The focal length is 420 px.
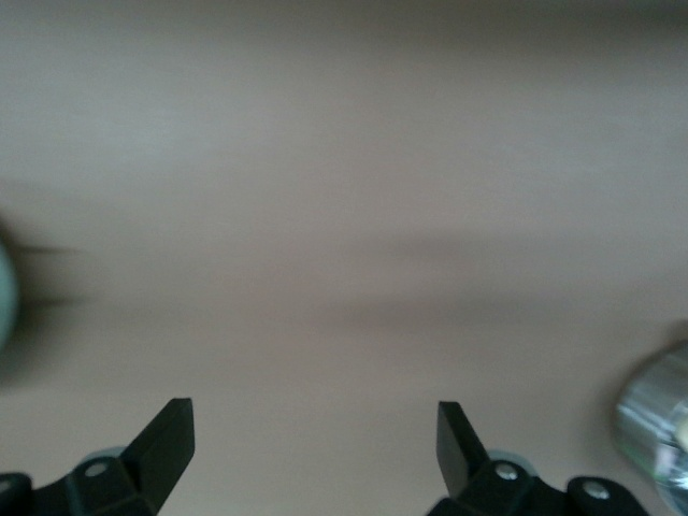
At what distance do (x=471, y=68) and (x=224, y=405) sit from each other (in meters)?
0.525

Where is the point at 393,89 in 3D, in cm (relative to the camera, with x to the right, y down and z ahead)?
(5.5, -19.8, 48.2)

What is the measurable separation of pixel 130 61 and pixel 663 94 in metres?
0.629

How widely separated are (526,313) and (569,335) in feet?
0.240

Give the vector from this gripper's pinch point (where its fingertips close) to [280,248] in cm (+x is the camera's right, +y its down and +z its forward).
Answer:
(-7.1, -7.3, 34.9)

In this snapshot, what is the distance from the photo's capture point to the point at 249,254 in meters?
0.512

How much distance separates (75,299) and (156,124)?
0.781 ft

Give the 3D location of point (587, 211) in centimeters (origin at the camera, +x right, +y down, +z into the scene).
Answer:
(30.8, -6.2, 52.8)

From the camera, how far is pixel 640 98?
0.503 metres

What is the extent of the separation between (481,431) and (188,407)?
0.539m

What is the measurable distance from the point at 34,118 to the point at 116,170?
0.101 meters

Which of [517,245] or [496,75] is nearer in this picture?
[496,75]

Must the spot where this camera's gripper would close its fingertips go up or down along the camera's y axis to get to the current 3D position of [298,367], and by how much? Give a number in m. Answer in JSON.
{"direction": "down", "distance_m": 0.082}

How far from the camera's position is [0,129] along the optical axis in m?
0.464

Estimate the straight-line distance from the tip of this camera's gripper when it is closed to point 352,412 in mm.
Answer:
430

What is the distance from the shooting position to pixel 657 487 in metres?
0.558

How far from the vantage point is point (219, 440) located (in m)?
0.563

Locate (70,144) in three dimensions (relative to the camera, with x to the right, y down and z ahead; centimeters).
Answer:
(-31.6, -13.2, 47.2)

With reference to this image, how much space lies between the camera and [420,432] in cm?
58.1

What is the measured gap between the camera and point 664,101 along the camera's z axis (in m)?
0.506

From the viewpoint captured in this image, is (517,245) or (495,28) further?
(517,245)

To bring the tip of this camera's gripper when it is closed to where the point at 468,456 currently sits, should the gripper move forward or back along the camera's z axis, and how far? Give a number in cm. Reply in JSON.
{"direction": "back", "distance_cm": 4.9}

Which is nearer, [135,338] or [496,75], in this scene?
[496,75]

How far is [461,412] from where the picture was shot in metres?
0.136

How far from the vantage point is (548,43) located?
1.582 ft
